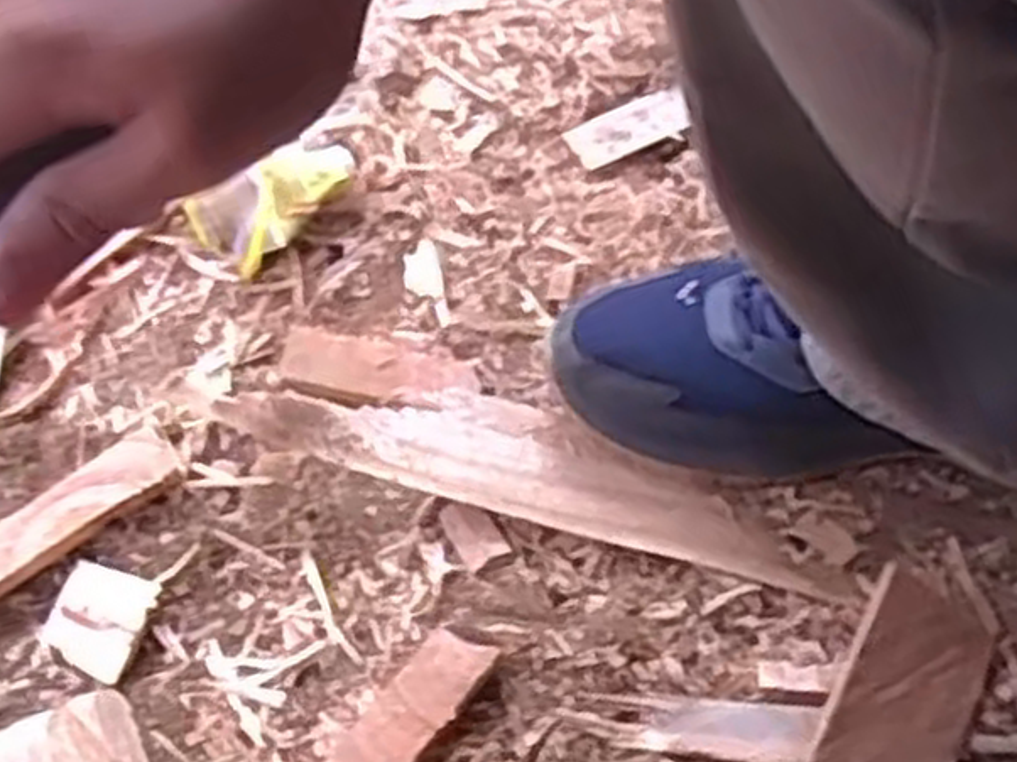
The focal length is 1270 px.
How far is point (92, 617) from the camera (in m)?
0.590
